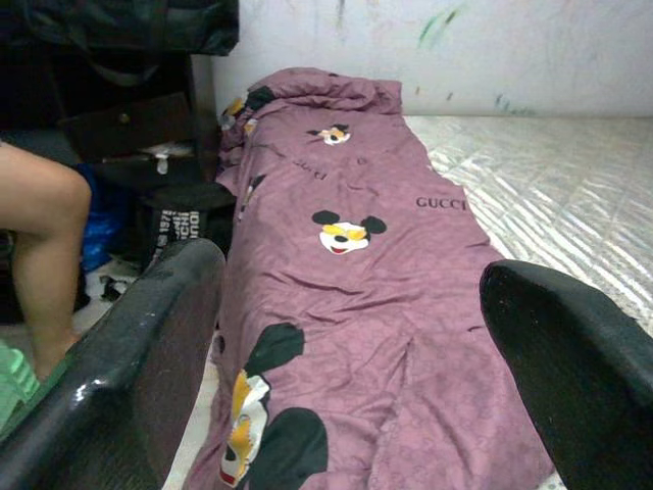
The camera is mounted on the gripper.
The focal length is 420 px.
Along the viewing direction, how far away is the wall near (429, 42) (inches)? Maybe 51.8 in.
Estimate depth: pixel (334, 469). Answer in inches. I'd estimate 15.4 in.
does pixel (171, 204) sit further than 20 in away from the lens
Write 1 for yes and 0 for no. 1
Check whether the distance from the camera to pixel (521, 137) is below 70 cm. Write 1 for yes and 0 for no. 0
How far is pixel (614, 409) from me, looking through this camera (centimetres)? It's about 5.9 cm away.
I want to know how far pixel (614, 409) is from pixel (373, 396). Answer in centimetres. Best guess: 43.6 cm.
